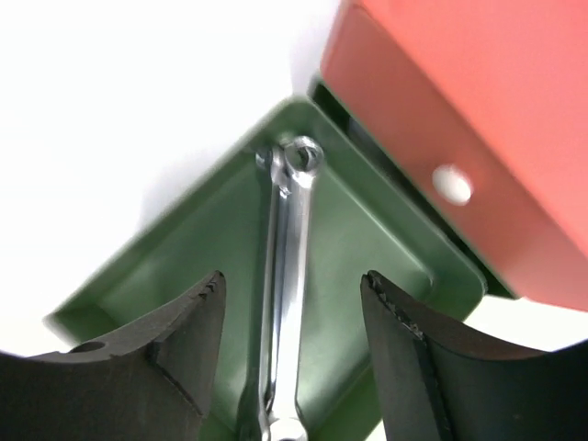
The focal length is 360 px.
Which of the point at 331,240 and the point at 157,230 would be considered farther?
the point at 331,240

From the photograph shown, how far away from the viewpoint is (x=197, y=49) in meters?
0.281

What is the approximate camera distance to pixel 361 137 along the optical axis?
0.796ft

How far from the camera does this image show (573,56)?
6.26 inches

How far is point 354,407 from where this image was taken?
250mm

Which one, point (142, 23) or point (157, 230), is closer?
point (157, 230)

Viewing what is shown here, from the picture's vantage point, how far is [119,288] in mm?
257

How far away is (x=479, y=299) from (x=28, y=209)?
31.8 cm

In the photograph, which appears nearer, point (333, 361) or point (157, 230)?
point (157, 230)

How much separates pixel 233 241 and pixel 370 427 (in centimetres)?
15.6

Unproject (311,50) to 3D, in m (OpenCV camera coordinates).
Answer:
(0.011, -0.141, 0.294)

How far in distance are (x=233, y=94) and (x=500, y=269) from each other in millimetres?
224

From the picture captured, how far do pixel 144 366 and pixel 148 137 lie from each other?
23.5cm

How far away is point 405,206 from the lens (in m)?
0.245

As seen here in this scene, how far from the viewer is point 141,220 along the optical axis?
0.265 m

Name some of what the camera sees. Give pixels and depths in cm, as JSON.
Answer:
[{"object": "green drawer", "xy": [372, 234], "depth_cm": 28.8}]

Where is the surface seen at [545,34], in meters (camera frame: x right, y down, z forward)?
(0.109, -0.083, 0.157)

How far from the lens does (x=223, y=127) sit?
27.9 centimetres
